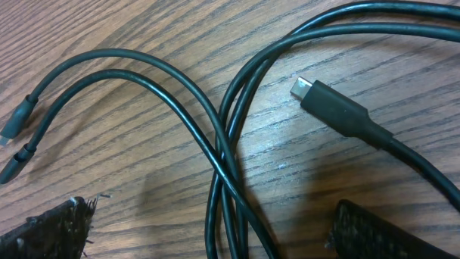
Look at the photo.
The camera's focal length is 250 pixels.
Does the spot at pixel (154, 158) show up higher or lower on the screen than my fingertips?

Higher.

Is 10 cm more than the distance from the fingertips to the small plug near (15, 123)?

No.

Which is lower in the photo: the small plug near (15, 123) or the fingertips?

The fingertips.

